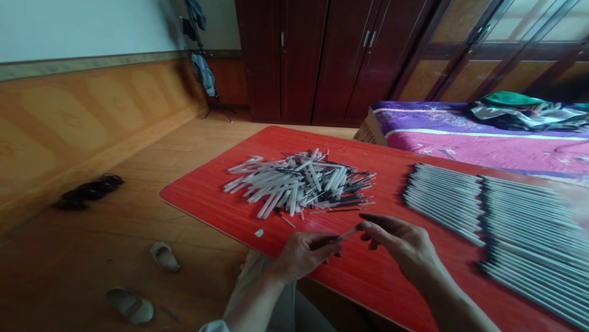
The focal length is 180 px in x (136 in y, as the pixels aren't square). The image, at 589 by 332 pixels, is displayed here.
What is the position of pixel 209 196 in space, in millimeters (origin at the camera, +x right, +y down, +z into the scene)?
(-212, 98, 433)

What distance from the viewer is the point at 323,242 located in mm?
306

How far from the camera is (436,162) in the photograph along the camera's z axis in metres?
0.57

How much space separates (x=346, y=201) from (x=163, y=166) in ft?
5.84

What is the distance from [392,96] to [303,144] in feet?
5.46

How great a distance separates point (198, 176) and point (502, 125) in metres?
1.75

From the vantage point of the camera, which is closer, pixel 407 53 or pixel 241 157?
pixel 241 157

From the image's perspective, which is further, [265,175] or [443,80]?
[443,80]

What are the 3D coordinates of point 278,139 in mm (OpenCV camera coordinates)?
(-63, -139, 674)

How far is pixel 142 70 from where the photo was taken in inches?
57.98

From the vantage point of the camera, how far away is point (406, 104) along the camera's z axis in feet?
4.76

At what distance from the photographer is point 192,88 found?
6.608 feet

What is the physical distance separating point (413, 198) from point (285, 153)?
0.37 metres

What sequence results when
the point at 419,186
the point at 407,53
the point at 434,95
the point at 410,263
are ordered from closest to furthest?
the point at 410,263 < the point at 419,186 < the point at 407,53 < the point at 434,95

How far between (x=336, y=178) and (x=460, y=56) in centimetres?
186.7

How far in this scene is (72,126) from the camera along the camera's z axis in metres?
1.16

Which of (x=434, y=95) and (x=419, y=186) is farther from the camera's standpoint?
(x=434, y=95)

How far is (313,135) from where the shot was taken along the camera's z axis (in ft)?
2.29

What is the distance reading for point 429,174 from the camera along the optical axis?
1.682 ft

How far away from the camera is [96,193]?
1.19 m

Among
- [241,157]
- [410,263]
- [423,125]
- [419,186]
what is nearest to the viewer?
[410,263]

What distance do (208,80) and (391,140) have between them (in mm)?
1904

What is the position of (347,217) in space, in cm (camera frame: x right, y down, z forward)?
(11.2, 14.6, 39.7)
